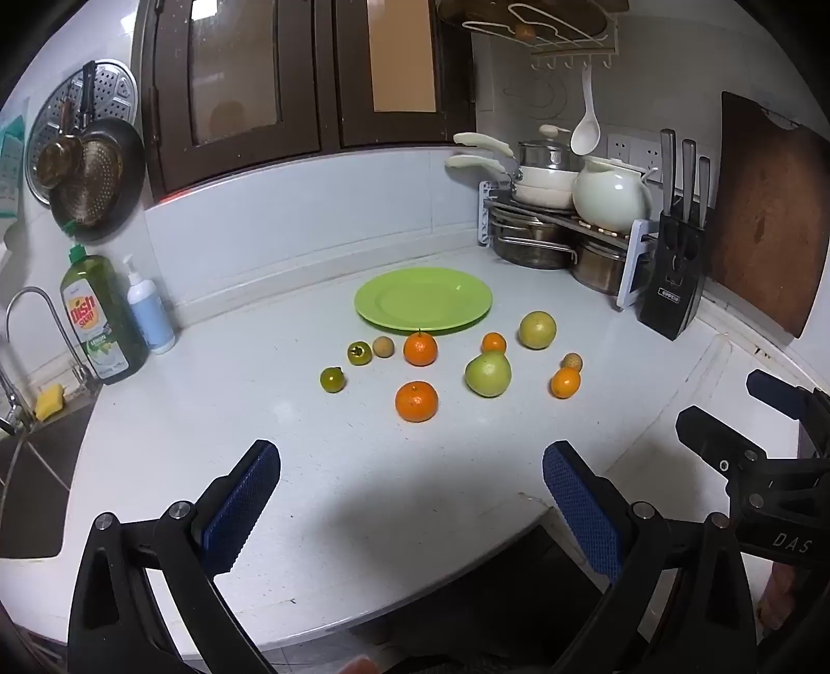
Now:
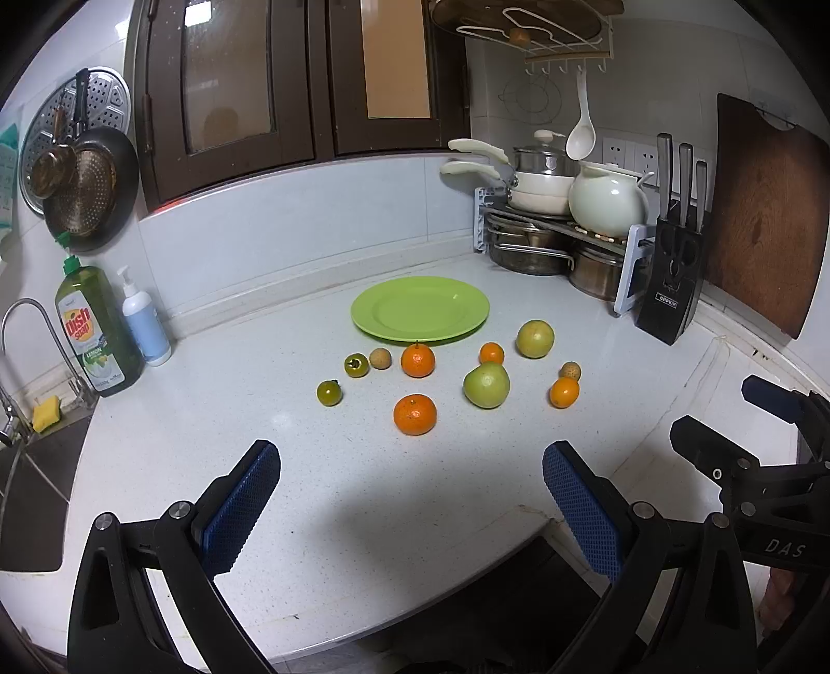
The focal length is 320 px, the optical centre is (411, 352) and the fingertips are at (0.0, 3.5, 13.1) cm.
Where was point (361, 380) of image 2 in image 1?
[363, 368]
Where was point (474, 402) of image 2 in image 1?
[476, 390]
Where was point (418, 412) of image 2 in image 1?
[420, 399]
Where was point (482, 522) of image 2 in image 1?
[480, 509]
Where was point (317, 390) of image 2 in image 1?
[320, 376]
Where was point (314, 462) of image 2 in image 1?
[314, 447]
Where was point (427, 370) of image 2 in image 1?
[429, 359]
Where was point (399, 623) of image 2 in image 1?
[395, 611]
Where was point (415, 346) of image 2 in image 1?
[418, 335]
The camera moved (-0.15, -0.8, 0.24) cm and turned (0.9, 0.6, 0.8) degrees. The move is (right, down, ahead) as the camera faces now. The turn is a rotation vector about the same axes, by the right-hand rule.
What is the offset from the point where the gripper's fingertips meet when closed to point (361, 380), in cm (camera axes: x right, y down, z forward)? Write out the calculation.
In image 1: (363, 368)
Lens distortion: small
Corrected for the turn = (363, 368) rotated by (-0.9, -0.6, -0.8) degrees = (360, 374)
Disparity in y = 374 − 380 = -6 px, too small to triangulate
Depth by eye ≈ 38.8 cm
Right of the camera ≈ -6.2 cm
Down from the camera ≈ 3.5 cm
From the fingertips = (right, down, depth) − fingertips = (-6.2, 3.5, 38.8) − (0.0, 3.5, 13.1) = (-6.2, 0.0, 25.7) cm
Is that point where the fingertips would close? no
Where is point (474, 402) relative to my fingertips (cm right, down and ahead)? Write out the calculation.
In image 1: (476, 390)
Lens distortion: small
Corrected for the turn = (476, 390) rotated by (-0.9, -0.6, -0.8) degrees = (473, 394)
Disparity in y = 394 − 402 = -8 px, too small to triangulate
Depth by eye ≈ 32.8 cm
Right of the camera ≈ 6.6 cm
Down from the camera ≈ 5.3 cm
From the fingertips = (right, down, depth) − fingertips = (6.6, 5.3, 32.8) − (0.0, 3.5, 13.1) = (6.6, 1.8, 19.7) cm
Is that point where the fingertips would close? no
